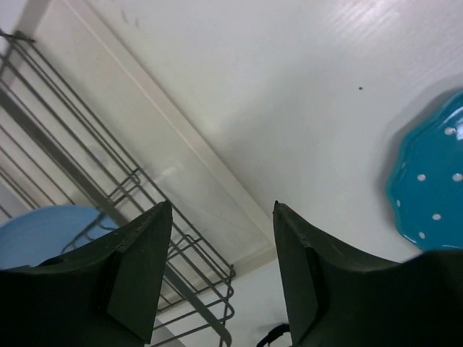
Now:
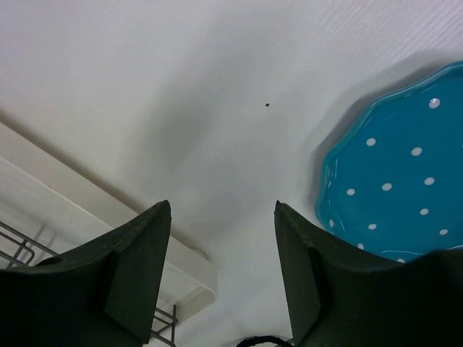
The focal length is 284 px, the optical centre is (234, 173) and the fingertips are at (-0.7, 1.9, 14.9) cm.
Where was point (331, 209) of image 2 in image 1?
[400, 191]
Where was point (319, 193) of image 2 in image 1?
[392, 173]
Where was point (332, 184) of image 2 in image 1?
[406, 166]
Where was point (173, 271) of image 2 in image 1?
[251, 225]
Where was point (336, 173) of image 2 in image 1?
[410, 158]
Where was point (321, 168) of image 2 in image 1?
[398, 149]
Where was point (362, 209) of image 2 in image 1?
[429, 196]
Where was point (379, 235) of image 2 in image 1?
[442, 226]
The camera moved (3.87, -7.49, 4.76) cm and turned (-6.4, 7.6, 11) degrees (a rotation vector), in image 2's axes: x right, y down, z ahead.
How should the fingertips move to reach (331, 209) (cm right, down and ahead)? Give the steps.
Same point in image 1: (400, 191)
Lens distortion: small
With the camera's turn undone = (400, 191) rotated by (6.4, -7.6, -11) degrees = (351, 133)
Disparity in y = 133 − 209 = -76 px
Pixels from centre = 133 − 173 = -40 px
Depth = (focal length × move down − pixels from centre × move ahead) ÷ disparity = (284 × (-7.49) − (-40) × 4.76) ÷ (-76) = (-2127.16 − (-190.4)) ÷ (-76) = -1936.76 ÷ (-76) = 25.5 cm
Right of the camera = (x − centre x) × depth ÷ focal length = (331 − 234) × 25.5 ÷ 284 = 8.7 cm
Down from the camera = (y − centre y) × depth ÷ focal length = (209 − 173) × 25.5 ÷ 284 = 3.2 cm
Offset = (right, down, depth) − fingertips = (8.7, 3.2, 25.5) − (-0.7, 1.9, 14.9) = (9.4, 1.3, 10.6) cm
If I closed now, would that point be between the fingertips? no
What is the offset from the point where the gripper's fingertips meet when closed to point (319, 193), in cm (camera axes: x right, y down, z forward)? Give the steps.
Same point in image 1: (392, 173)
Lens distortion: small
With the camera's turn undone = (392, 173) rotated by (6.4, -7.6, -11) degrees = (342, 117)
Disparity in y = 117 − 193 = -76 px
Pixels from centre = 117 − 173 = -56 px
Depth = (focal length × move down − pixels from centre × move ahead) ÷ disparity = (284 × (-7.49) − (-56) × 4.76) ÷ (-76) = (-2127.16 − (-266.56)) ÷ (-76) = -1860.6 ÷ (-76) = 24.5 cm
Right of the camera = (x − centre x) × depth ÷ focal length = (319 − 234) × 24.5 ÷ 284 = 7.3 cm
Down from the camera = (y − centre y) × depth ÷ focal length = (193 − 173) × 24.5 ÷ 284 = 1.7 cm
Offset = (right, down, depth) − fingertips = (7.3, 1.7, 24.5) − (-0.7, 1.9, 14.9) = (8.0, -0.2, 9.6) cm
If I closed now, would that point be between the fingertips? no
